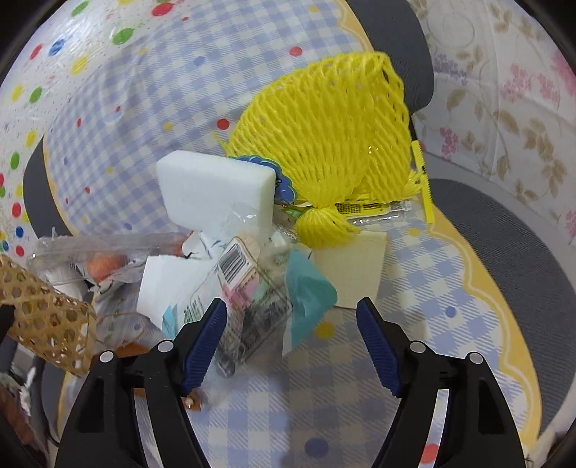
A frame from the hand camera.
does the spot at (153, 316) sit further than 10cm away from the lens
Yes
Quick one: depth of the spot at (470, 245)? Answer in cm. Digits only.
16
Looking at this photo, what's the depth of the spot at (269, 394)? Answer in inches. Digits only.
5
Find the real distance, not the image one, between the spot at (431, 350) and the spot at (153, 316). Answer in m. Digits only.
0.22
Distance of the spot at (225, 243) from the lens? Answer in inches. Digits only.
7
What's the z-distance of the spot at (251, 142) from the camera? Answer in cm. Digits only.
17
